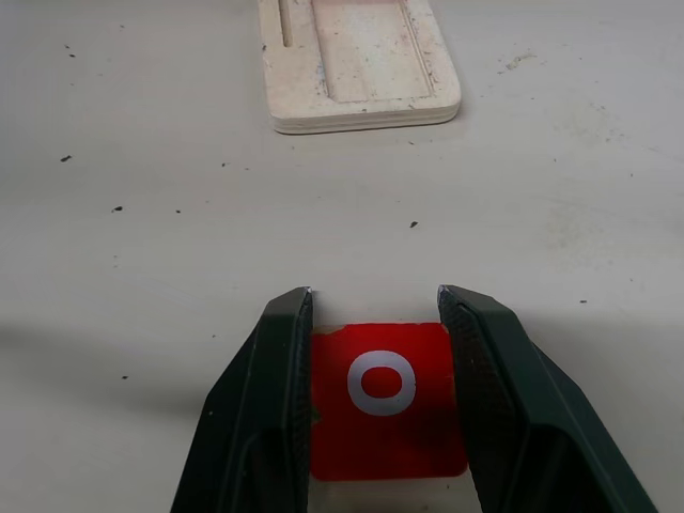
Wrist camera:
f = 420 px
- true distance the spot at [384, 325] to the spot at [168, 301]: 5.2 cm.
- the spot at [205, 207] camera distance: 11.4 cm.
- the spot at [532, 350]/the spot at [80, 324] closer to camera: The spot at [532, 350].
- the spot at [168, 301] distance to camera: 10.2 cm.
- the spot at [128, 453] → the spot at [80, 324] length: 3.3 cm.
- the spot at [534, 308] camera distance: 10.3 cm.
- depth to the spot at [128, 453]: 8.7 cm.
